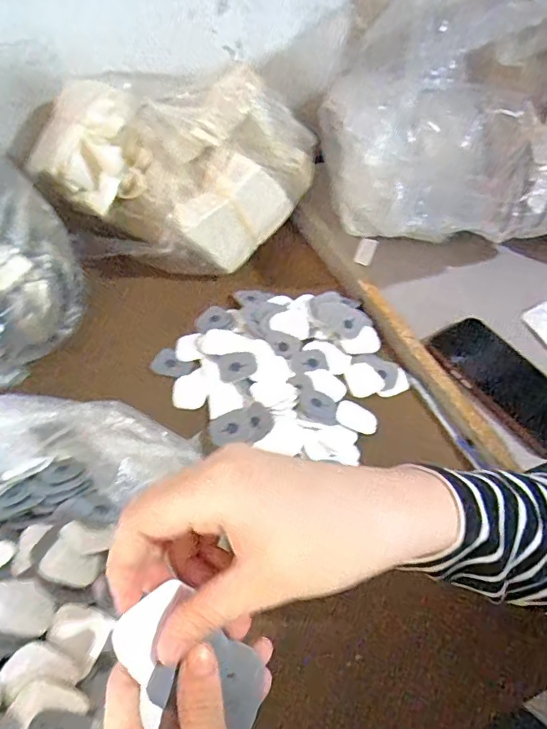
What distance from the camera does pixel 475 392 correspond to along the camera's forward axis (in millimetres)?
499

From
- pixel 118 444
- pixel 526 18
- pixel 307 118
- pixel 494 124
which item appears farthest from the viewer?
pixel 307 118

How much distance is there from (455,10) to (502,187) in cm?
20.2

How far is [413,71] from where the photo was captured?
58.6 cm

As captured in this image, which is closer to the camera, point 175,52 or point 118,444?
point 118,444

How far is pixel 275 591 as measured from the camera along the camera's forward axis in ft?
0.693

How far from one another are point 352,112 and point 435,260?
20.8 centimetres

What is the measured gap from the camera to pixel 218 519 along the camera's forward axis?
208 millimetres

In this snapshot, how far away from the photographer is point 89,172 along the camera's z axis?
52.9 centimetres

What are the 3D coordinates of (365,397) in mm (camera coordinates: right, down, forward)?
(92, 33, 506)

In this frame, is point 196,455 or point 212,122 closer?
point 196,455

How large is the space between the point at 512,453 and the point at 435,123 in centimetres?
38.6

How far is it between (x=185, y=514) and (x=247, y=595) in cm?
4.4

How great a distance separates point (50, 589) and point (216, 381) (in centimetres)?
24.1

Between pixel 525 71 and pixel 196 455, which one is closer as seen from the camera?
pixel 196 455

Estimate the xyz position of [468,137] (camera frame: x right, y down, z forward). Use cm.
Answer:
(22.4, -26.2, 59.5)

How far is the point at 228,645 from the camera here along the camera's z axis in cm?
23.6

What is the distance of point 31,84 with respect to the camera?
0.576 metres

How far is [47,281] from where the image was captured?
1.436 feet

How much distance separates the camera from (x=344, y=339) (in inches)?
21.46

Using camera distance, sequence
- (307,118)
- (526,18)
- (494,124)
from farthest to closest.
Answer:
(307,118) → (494,124) → (526,18)

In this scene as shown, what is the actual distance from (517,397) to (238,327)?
290 millimetres

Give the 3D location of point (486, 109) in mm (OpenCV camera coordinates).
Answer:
(244, -293, 594)
